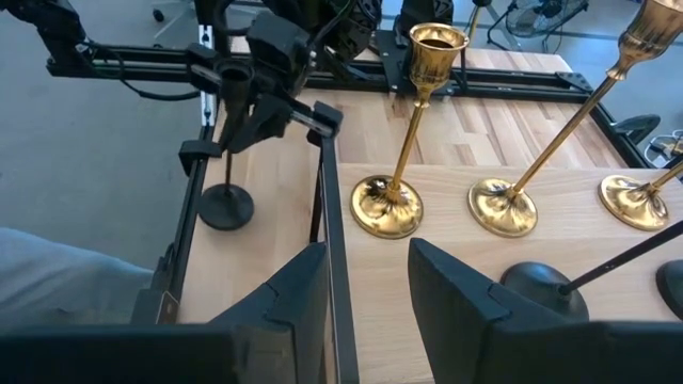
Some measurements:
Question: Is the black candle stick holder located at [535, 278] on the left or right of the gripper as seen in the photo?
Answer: right

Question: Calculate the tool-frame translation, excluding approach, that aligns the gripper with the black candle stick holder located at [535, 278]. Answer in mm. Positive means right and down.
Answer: (143, 101)

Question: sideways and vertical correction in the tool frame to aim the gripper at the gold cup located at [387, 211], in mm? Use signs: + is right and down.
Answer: (32, 64)

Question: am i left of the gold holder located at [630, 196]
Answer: yes

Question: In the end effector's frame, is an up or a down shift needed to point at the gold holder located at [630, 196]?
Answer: down

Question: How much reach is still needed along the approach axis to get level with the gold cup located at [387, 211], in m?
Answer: 0.180

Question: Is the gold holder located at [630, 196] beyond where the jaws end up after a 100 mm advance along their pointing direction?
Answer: yes

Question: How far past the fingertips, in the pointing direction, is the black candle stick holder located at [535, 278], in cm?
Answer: 13.3

